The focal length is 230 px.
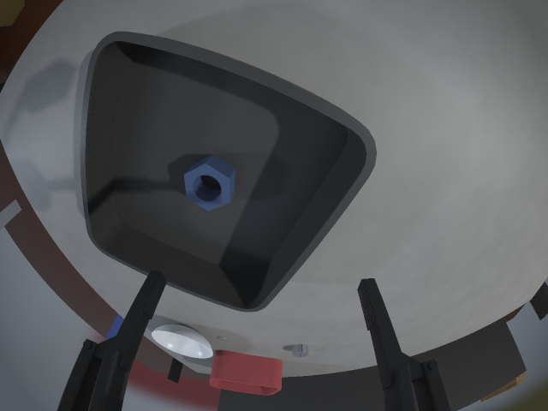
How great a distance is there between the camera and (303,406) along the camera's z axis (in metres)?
0.572

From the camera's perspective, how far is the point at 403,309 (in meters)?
0.310

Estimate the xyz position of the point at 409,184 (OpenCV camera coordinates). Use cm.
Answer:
(13.0, -2.0, 19.1)

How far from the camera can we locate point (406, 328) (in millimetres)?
351

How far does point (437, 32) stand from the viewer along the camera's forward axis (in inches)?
4.44

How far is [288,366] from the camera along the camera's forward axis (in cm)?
46.3

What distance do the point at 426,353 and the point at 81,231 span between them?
1.044 meters

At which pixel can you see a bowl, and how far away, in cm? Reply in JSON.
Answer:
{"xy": [181, 342], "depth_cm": 39.9}

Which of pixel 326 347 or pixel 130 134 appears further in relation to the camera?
pixel 326 347

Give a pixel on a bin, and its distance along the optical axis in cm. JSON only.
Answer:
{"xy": [192, 122], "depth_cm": 16.9}

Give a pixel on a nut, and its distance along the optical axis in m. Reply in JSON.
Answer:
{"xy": [205, 193], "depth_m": 0.194}

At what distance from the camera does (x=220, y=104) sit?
0.526ft

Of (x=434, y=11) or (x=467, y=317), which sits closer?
(x=434, y=11)

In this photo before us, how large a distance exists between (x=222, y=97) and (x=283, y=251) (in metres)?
0.150

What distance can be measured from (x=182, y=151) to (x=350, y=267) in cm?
22.0

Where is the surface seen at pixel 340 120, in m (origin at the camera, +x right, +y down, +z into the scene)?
(0.037, -0.048, 0.118)

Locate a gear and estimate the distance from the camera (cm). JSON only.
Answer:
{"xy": [300, 350], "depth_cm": 36.8}

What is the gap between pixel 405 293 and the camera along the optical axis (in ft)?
0.931

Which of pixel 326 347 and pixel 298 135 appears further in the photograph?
pixel 326 347

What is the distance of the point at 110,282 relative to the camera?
31.8 cm

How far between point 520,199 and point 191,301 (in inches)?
20.35
